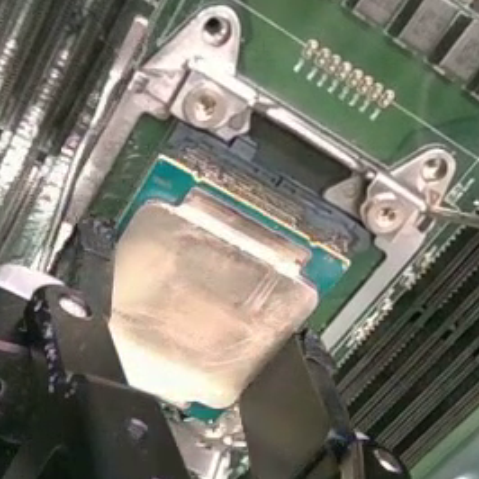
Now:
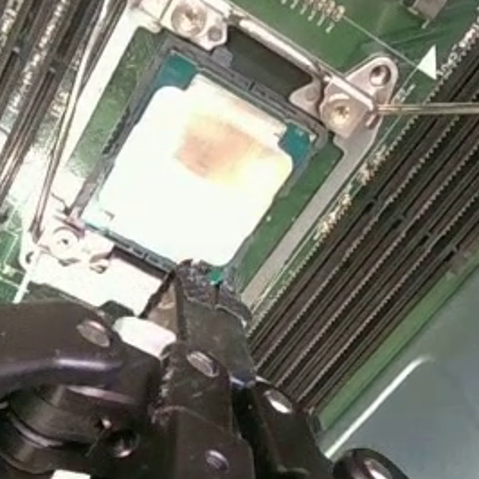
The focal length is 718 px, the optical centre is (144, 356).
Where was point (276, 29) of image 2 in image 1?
[310, 116]
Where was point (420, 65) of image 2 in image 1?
out of view
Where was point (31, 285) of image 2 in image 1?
hidden
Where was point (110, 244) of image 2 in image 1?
hidden
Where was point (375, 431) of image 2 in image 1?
out of view
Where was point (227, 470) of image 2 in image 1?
on the gripper
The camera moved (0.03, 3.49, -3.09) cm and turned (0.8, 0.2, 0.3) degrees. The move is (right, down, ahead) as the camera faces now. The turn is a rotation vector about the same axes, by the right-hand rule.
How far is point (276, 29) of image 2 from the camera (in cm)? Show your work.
Same point in image 1: (310, 116)
Lens distortion: small
Without the rotation = (310, 116) rotated by (-0.8, -0.2, -0.3) degrees = (305, 126)
Disparity in y = 126 − 29 = 97 px
Pixels from centre = 126 − 356 = -230 px
Depth = (focal length × move down − pixels from centre × move ahead) / disparity = (718 × 3.49 − (-230) × (-3.09)) / 97 = (2505.82 − 710.7) / 97 = 1795.12 / 97 = 18.5 cm
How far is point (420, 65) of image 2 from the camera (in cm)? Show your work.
Same point in image 1: out of view, so can't triangulate
Depth by eye ≈ 18.5 cm
